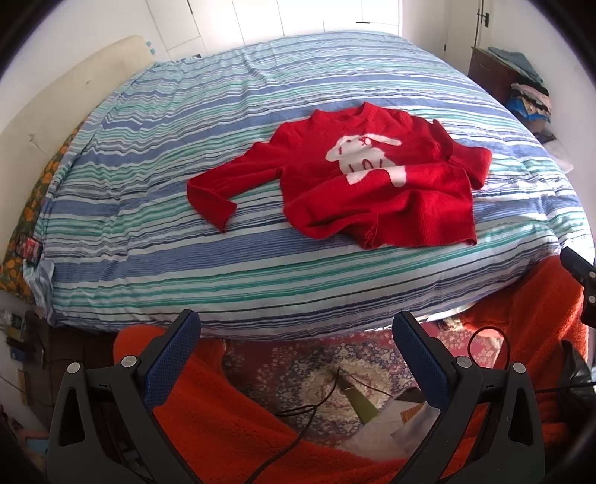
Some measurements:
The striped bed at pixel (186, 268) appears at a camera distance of 0.35 meters.
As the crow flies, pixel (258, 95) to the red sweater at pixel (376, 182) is 0.54 meters.
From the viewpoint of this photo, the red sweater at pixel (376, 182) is 0.35 meters away.
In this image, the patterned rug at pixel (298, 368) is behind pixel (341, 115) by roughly 0.16 meters.
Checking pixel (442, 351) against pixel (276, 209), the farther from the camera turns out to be pixel (276, 209).
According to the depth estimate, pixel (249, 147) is 0.49 meters from the camera.
